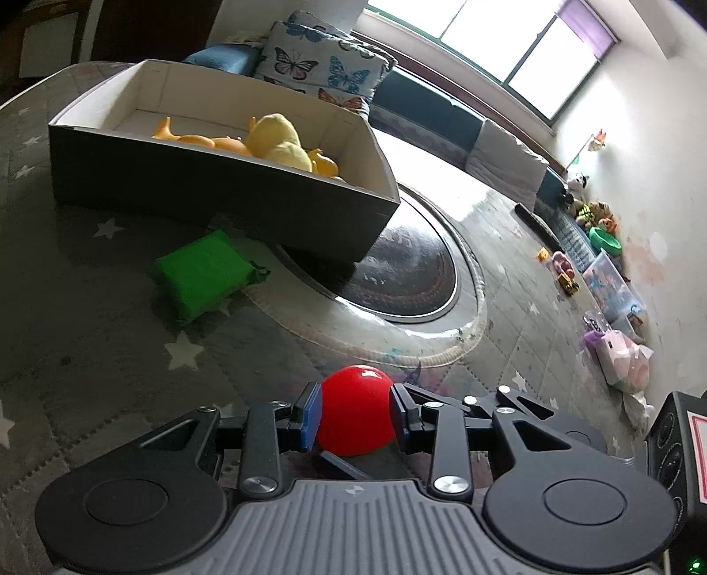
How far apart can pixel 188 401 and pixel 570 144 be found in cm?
324.7

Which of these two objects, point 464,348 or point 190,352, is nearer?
point 190,352

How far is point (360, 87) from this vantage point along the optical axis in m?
1.35

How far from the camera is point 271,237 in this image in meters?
0.25

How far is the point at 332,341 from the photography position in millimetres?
225

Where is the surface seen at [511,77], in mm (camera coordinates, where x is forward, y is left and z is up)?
(2076, -1350, 2028)

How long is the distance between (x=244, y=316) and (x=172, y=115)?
11.32 inches

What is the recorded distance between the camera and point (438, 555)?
0.04m

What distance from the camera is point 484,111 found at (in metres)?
1.98

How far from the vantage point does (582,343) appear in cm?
43.6

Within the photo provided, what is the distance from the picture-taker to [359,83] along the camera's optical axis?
1.33 m

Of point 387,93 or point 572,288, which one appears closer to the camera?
point 572,288

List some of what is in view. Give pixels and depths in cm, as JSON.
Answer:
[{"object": "dark open cardboard box", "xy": [212, 195], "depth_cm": 20.3}, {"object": "green sponge-like block", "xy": [201, 272], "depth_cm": 17.3}, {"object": "glossy red rounded plastic toy", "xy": [357, 409], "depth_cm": 16.0}]

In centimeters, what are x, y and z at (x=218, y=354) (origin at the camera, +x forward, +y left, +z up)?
(17.9, 8.0, -2.6)

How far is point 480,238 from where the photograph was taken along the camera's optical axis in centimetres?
45.9

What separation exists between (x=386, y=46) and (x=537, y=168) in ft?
4.40

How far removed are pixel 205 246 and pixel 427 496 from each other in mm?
180
